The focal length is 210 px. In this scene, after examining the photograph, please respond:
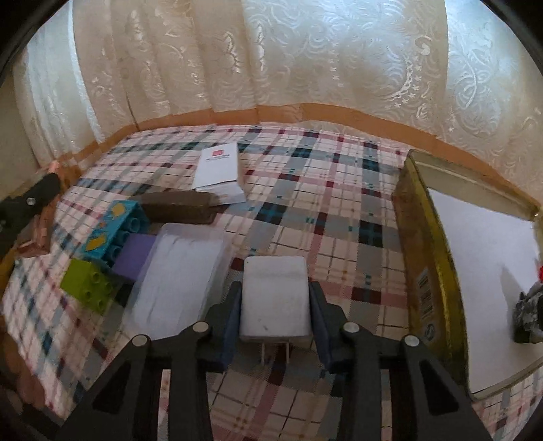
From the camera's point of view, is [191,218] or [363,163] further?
[363,163]

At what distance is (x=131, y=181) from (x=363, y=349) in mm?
309

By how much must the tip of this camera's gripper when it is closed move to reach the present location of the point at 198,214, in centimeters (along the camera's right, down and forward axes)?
(-6.3, -5.2, 3.3)

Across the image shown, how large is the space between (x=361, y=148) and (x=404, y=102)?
101mm

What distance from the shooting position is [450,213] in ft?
0.502

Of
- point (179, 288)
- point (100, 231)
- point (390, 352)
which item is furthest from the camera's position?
point (100, 231)

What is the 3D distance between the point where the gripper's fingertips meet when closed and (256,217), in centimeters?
6.8

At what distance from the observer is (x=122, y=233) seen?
0.458ft

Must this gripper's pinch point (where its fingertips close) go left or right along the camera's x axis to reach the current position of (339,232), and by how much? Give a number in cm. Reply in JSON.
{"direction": "right", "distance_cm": 5.1}

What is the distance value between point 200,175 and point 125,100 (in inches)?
15.23

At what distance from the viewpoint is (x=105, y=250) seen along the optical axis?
121mm

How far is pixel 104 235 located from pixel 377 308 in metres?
0.213

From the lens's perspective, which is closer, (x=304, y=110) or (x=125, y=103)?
(x=304, y=110)

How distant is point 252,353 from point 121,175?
31.3cm

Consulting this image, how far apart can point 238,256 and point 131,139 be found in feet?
1.435

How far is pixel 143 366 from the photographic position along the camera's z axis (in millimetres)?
50

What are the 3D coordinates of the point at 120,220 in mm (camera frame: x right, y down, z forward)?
(-128, -11, 140)

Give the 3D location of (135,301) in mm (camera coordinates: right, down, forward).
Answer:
(-87, 43, 105)

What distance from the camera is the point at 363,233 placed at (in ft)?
0.516

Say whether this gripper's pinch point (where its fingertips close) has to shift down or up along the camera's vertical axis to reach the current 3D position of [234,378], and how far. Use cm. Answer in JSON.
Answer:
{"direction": "down", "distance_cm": 4.5}

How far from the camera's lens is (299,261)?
4.69 inches

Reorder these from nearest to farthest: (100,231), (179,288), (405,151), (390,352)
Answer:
(390,352) → (179,288) → (100,231) → (405,151)

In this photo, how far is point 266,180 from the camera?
0.207m

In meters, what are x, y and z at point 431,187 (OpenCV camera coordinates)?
(0.165, -0.048, 0.169)

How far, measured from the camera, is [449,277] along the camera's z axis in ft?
0.248

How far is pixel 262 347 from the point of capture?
10.6 centimetres

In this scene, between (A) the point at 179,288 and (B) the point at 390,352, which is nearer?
(B) the point at 390,352
